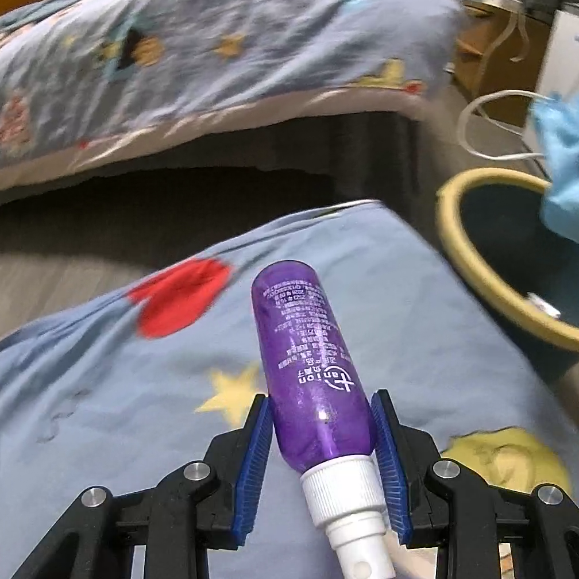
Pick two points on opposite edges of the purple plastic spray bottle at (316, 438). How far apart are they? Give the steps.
Real size ≈ 3.0 cm
Opposite edges: (278, 448), (374, 425)
Apparent size = √((374 - 278)² + (448 - 425)²) = 99 px
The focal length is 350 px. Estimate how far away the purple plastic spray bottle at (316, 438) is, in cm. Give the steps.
Distance from the camera = focal length · real size / apparent size = 350 · 3.0 / 99 = 10.6 cm
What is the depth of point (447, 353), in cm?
25.6
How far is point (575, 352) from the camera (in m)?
0.24
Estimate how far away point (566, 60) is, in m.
0.61
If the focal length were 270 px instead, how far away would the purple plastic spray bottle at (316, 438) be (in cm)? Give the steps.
Distance from the camera = focal length · real size / apparent size = 270 · 3.0 / 99 = 8.2 cm
